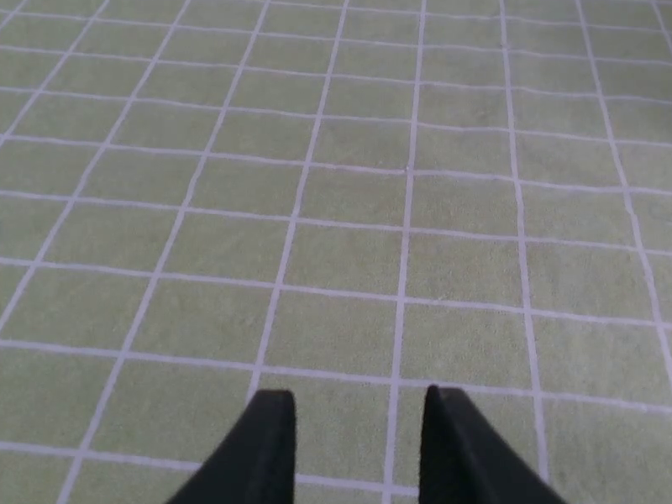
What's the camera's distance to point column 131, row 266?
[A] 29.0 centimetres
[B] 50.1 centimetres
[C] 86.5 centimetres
[A] 29.0 centimetres
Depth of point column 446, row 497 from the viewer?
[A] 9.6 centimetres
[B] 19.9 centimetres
[A] 9.6 centimetres
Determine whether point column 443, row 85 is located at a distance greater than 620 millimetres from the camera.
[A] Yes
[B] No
[B] No
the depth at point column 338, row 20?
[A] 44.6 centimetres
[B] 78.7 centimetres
[A] 44.6 centimetres
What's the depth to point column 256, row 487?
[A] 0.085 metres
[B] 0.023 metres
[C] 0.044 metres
[A] 0.085 metres
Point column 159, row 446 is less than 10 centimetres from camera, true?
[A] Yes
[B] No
[B] No
